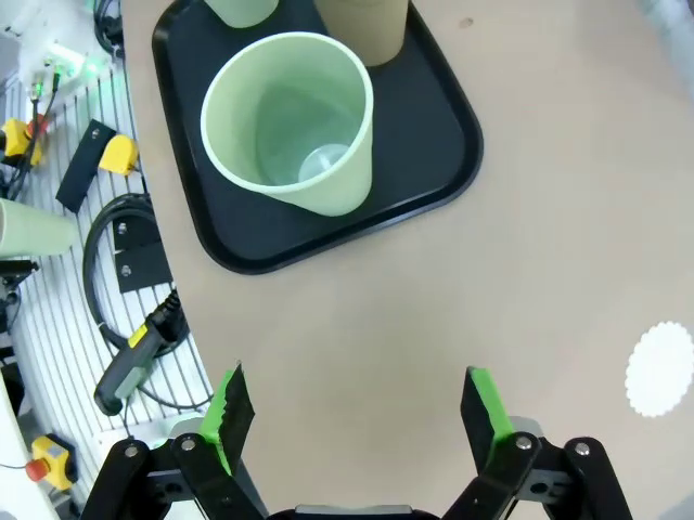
(1) Give the depth of the coaster located at column 662, row 369 relative to the camera. In m, please.
Solution: 0.297
(2) Taking the spot at column 290, row 42 as the closer one, how much farther is the spot at column 118, row 56, in m?
Solution: 0.335
(3) what is distance between the spot at column 500, row 353 and the coaster located at column 662, row 369
In m, please.
Solution: 0.184
(4) How much distance separates the camera from the spot at column 572, row 337, in m?
Solution: 0.310
(5) How far is the rack located at column 423, row 141 from me, looking through this camera, in m?
Solution: 0.322
(6) distance from camera to the spot at column 662, row 72, in m?
Solution: 0.296
(7) Tell me the distance from the camera to the spot at column 502, row 196. In m, please.
Solution: 0.318
(8) how far apart the rack located at column 423, row 141 and the spot at column 290, row 42
In m, please.
Solution: 0.171
